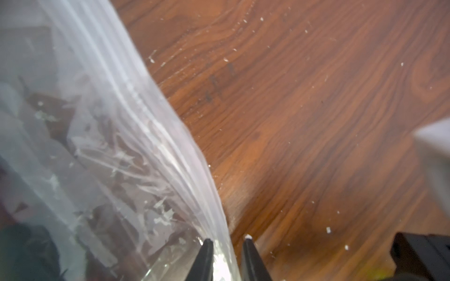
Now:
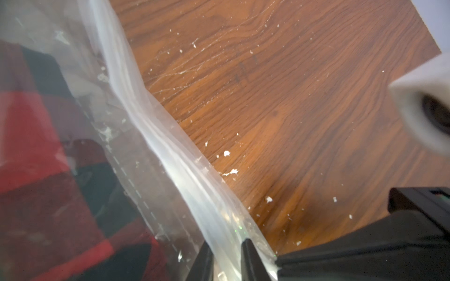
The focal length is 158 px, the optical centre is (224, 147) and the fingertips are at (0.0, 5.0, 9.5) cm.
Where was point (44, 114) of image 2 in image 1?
out of view
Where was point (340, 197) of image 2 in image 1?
[335, 226]
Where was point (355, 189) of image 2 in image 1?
[354, 215]
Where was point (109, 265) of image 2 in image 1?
out of view
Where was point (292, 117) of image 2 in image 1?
[278, 137]
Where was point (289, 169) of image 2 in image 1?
[273, 201]
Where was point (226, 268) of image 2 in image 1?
out of view
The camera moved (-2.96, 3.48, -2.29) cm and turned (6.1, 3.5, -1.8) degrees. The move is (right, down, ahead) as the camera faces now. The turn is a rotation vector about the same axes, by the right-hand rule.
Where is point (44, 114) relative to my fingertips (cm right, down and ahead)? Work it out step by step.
Same point in image 1: out of view, so can't triangulate
Depth by eye ≈ 8.8 cm
Right of the camera = (x - centre x) * depth / focal length = (44 - 224) * 8.8 / 158 = -10.0 cm
Down from the camera = (y - centre y) * depth / focal length = (114 - 147) * 8.8 / 158 = -1.8 cm
From the fingertips = (right, down, depth) - fingertips = (-10.0, -1.8, 8.8) - (0.0, 5.0, 9.5) = (-10.0, -6.8, -0.7) cm
Between the fingers? no
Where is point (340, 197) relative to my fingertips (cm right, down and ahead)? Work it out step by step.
Same point in image 1: (335, 226)
Lens distortion: small
Without the rotation = (335, 226) rotated by (-6.1, -3.5, 1.8) degrees = (325, 248)
Parallax in y = 248 - 197 = 51 px
Pixels from centre = 248 - 147 = 101 px
Depth = (focal length * move down - pixels from centre * move ahead) / parallax = (158 * 3.48 - 101 * (-2.29)) / 51 = (549.84 - (-231.29)) / 51 = 781.13 / 51 = 15.3 cm
Right of the camera ≈ 11.3 cm
Down from the camera ≈ 4.5 cm
From the fingertips = (right, down, depth) - fingertips = (11.3, 4.5, 15.3) - (0.0, 5.0, 9.5) = (11.3, -0.5, 5.8) cm
Between the fingers? no
